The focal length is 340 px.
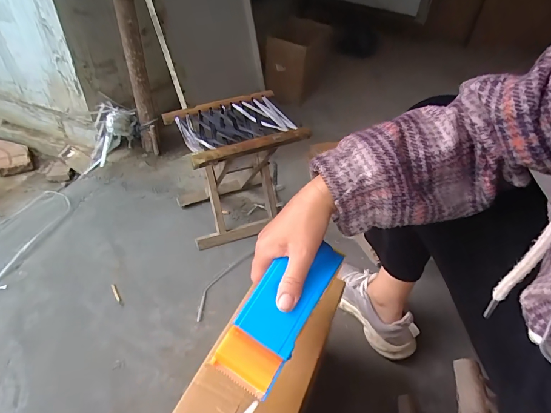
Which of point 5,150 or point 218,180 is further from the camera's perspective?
point 5,150

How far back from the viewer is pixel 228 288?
2.546 ft

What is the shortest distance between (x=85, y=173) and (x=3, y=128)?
0.38m

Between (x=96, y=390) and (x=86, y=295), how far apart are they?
0.661ft

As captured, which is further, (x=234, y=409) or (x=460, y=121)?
(x=234, y=409)

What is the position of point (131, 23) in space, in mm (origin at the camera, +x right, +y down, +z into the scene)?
(-360, -458, 859)

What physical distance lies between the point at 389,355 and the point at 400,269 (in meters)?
0.18

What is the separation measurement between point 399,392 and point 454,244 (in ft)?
0.97

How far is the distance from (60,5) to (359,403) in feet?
3.59

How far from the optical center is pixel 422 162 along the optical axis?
1.108 ft

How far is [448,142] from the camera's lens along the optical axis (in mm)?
334

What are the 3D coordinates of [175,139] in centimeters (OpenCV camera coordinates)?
(-32.2, -21.7, 110.9)

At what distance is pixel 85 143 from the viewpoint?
109.4 cm

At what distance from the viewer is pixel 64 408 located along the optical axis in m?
0.59

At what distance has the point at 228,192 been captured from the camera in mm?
997

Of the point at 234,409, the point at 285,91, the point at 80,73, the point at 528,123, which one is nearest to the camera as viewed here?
the point at 528,123

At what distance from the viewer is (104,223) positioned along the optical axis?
877 millimetres

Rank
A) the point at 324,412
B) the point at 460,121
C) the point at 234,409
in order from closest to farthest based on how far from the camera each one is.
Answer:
the point at 460,121, the point at 234,409, the point at 324,412

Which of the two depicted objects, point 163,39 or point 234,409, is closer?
point 234,409

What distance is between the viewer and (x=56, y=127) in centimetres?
109.5

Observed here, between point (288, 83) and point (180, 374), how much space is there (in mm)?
1148

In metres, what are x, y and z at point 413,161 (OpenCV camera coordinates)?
(0.140, -0.045, 0.341)

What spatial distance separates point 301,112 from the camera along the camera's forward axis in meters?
1.58
